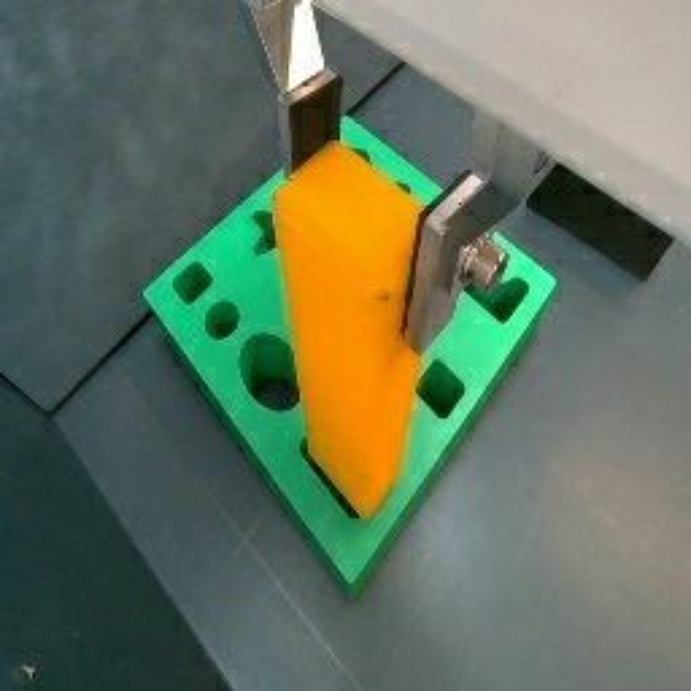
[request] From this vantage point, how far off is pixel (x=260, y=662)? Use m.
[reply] Somewhere near 0.268 meters.
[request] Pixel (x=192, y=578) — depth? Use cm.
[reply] Depth: 29.1 centimeters.
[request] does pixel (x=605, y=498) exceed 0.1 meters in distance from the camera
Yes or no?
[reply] Yes
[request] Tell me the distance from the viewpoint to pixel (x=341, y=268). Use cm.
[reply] Roughly 12.4 centimeters from the viewpoint.
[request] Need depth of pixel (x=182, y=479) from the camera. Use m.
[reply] Looks like 0.320 meters.
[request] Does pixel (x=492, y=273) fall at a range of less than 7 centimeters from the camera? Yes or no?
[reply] No
